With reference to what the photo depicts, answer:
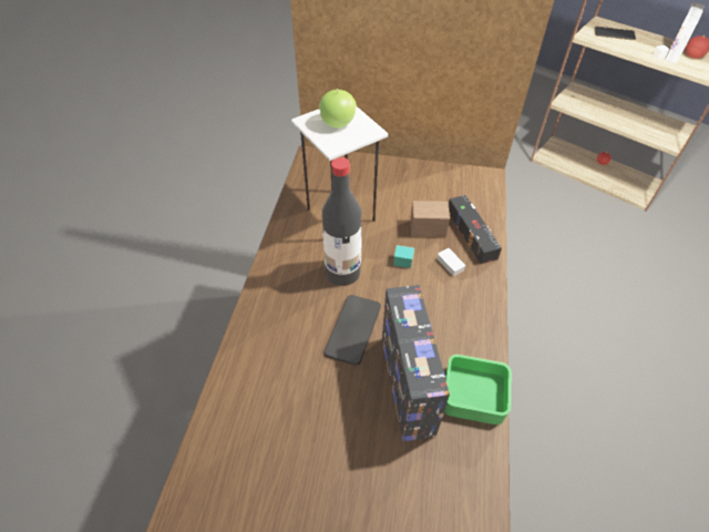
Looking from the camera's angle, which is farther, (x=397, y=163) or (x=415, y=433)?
(x=397, y=163)

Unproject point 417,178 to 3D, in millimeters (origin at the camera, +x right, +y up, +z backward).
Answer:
(161, 223, -1322)

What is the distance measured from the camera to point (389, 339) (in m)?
0.92

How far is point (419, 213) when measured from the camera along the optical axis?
115.2cm

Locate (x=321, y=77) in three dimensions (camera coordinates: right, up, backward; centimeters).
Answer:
(-8.3, 48.3, -131.6)

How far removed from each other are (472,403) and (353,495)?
265mm

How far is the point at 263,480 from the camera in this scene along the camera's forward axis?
0.85 m

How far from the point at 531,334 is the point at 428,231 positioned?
0.96 meters

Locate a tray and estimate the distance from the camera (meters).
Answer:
(478, 389), 0.947 meters

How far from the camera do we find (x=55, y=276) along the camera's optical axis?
2.09m

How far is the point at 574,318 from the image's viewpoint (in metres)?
1.97

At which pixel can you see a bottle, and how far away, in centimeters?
[341, 228], 96.5 centimeters

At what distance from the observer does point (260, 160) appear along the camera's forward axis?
8.416ft

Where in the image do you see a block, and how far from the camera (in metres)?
(451,262), 1.121 metres

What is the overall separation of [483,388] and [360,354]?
0.24 meters

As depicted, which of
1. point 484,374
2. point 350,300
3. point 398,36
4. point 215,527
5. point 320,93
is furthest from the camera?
point 320,93

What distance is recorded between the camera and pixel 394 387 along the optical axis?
2.991 ft

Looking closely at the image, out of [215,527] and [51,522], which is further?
[51,522]

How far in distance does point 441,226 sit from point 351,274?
243mm

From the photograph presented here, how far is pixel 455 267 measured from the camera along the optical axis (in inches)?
43.75
